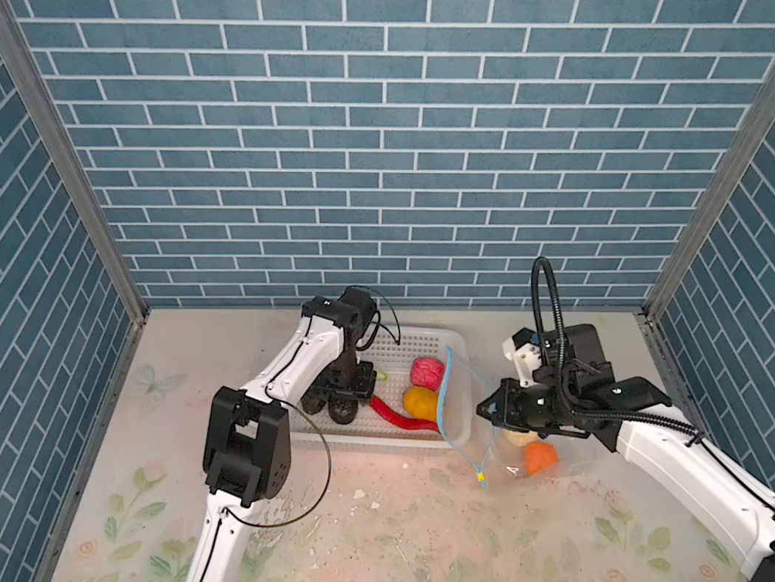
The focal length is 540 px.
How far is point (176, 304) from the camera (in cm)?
127.0
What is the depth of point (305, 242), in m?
1.129
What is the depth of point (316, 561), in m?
0.874
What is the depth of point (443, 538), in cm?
90.4
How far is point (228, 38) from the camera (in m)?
0.833
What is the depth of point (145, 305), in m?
1.265
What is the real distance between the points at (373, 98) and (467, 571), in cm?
78.7
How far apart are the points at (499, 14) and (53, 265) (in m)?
0.842
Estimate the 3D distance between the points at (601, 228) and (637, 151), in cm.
16.7
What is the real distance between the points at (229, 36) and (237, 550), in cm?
75.1
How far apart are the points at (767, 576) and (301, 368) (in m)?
0.511
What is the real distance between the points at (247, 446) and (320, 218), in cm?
57.3
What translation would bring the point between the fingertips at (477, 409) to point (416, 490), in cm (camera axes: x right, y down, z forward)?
-8.6, 15.4, 11.6
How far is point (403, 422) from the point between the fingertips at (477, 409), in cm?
21.2
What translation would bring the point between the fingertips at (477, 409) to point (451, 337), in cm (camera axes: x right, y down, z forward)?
-1.2, -12.0, 21.3
